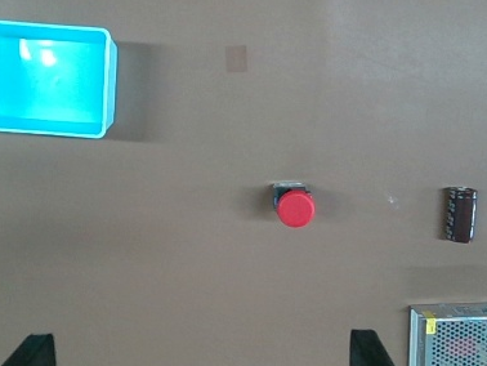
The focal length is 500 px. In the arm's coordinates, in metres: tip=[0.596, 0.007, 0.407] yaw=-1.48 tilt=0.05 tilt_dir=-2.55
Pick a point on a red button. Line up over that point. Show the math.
Red button: pixel (294, 208)
Going straight down, the gripper lands at: (220, 162)
Gap right in the image ≈ 0.076 m
Gap up in the image ≈ -0.038 m
Image right, in the arm's axes = (cos(yaw), sin(yaw)) = (cos(-1.48), sin(-1.48)) = (0.091, -0.996)
Image up, in the arm's axes = (-sin(yaw), cos(yaw)) = (0.996, 0.091)
Move = gap right · image right + gap up · image up = 0.076 · (0.091, -0.996) + (-0.038) · (0.996, 0.091) = (-0.031, -0.079) m
New position = tip + move = (0.596, 0.007) + (-0.031, -0.079) = (0.565, -0.072) m
Length of the move = √((-0.031)² + (-0.079)²) = 0.085 m
Lined up before the move (within 0.02 m)? 0.085 ≥ 0.02, so no
